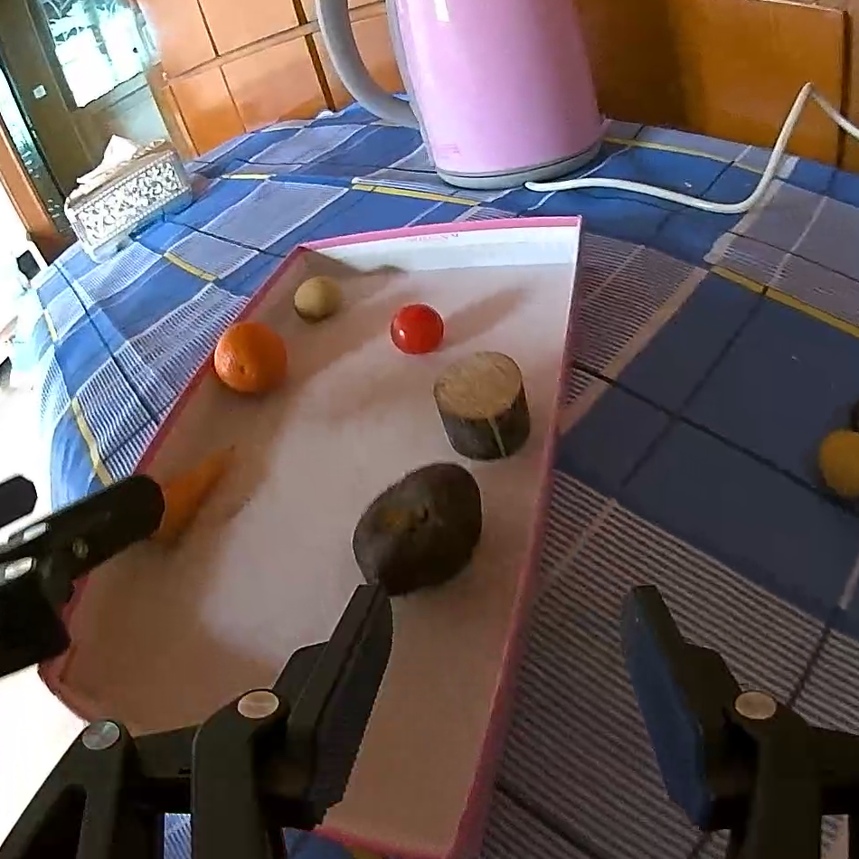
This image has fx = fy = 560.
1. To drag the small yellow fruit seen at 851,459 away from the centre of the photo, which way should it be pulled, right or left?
right
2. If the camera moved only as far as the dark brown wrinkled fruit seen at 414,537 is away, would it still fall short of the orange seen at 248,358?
yes
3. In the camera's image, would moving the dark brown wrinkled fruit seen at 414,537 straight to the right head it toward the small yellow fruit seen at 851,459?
yes
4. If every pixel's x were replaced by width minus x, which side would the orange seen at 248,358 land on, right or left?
right
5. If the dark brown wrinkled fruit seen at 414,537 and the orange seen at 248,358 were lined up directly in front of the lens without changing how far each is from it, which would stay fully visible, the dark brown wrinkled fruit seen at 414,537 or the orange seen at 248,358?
the dark brown wrinkled fruit
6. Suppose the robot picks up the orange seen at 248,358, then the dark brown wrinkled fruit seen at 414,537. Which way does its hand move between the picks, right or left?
right
